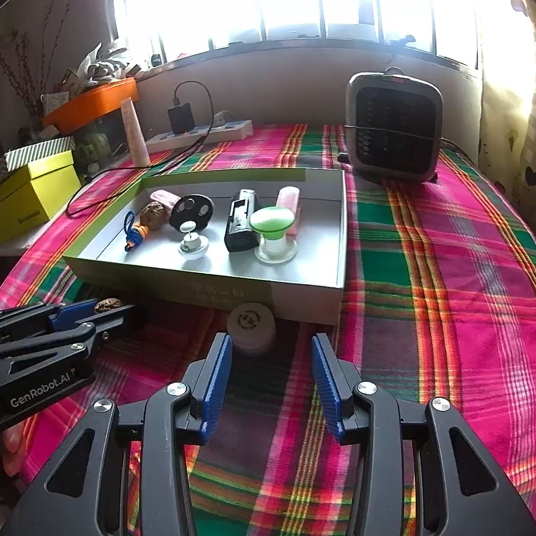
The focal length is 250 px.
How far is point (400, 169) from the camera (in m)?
0.253
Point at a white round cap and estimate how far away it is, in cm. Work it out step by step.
Position in the image: (250, 325)
Opposite edges: (246, 303), (255, 355)
Apparent size = √((255 - 246)² + (355 - 303)²) = 53 px
Physical size ≈ 3.0 cm
Depth = focal length × physical size / apparent size = 250 × 3.0 / 53 = 14.2 cm
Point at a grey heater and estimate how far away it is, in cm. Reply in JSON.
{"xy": [394, 128], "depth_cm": 22.3}
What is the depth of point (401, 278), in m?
0.169
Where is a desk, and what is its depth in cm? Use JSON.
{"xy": [456, 263], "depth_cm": 17.1}
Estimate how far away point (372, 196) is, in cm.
24.9
